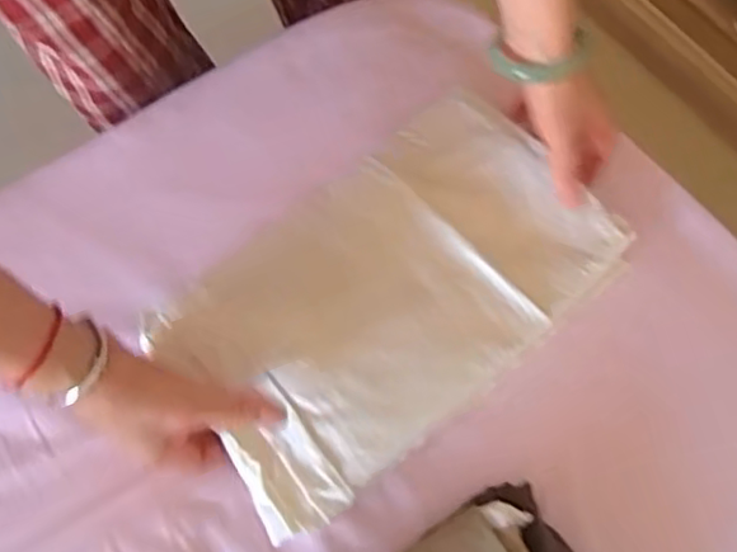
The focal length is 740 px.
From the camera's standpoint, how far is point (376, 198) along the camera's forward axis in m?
0.551

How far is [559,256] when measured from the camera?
52.2cm

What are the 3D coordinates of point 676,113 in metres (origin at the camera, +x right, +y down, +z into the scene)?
(0.511, -0.269, 1.159)

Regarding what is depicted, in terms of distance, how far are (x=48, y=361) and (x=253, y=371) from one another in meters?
0.135

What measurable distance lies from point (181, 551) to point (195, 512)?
24 millimetres

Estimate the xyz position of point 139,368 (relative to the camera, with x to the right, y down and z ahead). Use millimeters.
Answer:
(-125, 50, 428)

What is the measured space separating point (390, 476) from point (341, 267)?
0.147m

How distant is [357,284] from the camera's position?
52.1 cm

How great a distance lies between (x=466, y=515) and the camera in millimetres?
446

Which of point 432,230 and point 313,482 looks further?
point 432,230

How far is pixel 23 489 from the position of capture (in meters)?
0.520

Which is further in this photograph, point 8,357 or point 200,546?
point 200,546

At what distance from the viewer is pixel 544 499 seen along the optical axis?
48.7 centimetres

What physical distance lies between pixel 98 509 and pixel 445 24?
455 mm

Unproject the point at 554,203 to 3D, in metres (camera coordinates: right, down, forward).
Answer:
(0.140, -0.054, 0.540)

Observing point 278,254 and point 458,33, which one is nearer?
point 278,254

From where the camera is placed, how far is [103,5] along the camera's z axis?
23.09 inches

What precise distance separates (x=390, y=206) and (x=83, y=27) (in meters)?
0.281

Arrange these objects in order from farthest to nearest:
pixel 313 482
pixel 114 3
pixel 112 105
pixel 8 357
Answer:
pixel 112 105, pixel 114 3, pixel 313 482, pixel 8 357

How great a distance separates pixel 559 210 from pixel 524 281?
6.8 centimetres

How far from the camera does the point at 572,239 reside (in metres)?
0.531

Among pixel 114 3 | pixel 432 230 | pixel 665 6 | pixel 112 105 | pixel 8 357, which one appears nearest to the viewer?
pixel 8 357

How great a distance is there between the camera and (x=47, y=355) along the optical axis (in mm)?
398
